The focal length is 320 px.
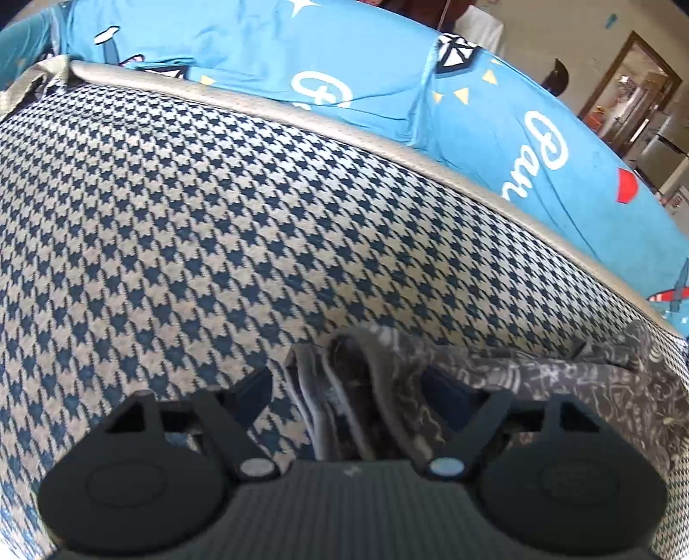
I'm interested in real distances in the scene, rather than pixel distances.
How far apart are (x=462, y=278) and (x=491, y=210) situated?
5.98 inches

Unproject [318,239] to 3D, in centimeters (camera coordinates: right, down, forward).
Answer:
(-2.7, -4.7, 26.0)

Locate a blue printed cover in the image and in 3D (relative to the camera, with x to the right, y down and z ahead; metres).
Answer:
(387, 77), at (0.044, -0.266, 0.322)

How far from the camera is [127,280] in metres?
0.190

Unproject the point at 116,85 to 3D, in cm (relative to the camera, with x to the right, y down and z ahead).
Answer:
(-34.5, -31.0, 29.4)

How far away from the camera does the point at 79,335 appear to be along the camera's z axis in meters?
0.157

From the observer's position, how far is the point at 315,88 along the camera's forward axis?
0.339 meters

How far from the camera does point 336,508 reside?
0.049 m

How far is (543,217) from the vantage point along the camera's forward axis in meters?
0.397

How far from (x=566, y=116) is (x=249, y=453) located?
0.492 metres

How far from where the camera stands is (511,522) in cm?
4.3

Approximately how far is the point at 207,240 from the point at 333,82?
0.855ft

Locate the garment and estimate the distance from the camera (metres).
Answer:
(560, 379), 0.196 metres

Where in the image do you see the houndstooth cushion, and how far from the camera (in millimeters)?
(215, 241), 231 millimeters

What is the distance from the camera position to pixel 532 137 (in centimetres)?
33.5

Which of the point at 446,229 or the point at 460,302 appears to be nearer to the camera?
the point at 460,302

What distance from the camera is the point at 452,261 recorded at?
29.6cm

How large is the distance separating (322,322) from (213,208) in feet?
0.444

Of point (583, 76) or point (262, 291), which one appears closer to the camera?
point (262, 291)

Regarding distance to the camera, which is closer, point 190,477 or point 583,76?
point 190,477
